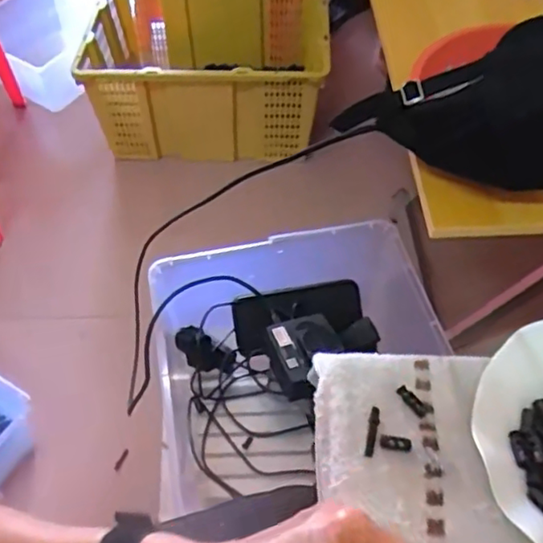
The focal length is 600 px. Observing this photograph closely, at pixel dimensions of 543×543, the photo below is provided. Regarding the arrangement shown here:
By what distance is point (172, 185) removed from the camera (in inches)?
51.19

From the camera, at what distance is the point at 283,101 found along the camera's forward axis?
1147 mm

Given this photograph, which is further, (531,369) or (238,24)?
(238,24)

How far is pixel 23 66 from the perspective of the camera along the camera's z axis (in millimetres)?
1275

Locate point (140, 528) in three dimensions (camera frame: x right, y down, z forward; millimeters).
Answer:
(-72, 140, 329)

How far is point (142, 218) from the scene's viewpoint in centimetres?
133.3

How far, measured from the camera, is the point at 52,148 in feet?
4.366

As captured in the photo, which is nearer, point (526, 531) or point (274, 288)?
point (526, 531)

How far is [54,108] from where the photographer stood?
1.358 meters

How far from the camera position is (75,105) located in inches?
51.80

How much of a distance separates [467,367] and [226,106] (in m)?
0.838

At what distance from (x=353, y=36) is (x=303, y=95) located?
1.925 ft

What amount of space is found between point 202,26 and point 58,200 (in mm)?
538

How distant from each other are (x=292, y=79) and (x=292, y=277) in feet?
1.598

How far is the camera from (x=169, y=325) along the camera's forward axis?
0.720 meters

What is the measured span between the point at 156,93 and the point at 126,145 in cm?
19.1

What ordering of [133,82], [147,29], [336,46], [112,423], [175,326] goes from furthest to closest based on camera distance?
[336,46]
[147,29]
[133,82]
[112,423]
[175,326]

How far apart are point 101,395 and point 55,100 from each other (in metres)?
0.719

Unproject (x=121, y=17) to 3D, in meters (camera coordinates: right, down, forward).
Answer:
(-0.343, -0.582, 1.322)

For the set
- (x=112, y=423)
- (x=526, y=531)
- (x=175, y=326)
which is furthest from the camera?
(x=112, y=423)

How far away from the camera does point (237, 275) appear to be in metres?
0.741

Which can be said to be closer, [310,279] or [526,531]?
[526,531]

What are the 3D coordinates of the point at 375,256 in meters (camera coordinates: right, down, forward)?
(0.129, -0.020, 0.772)
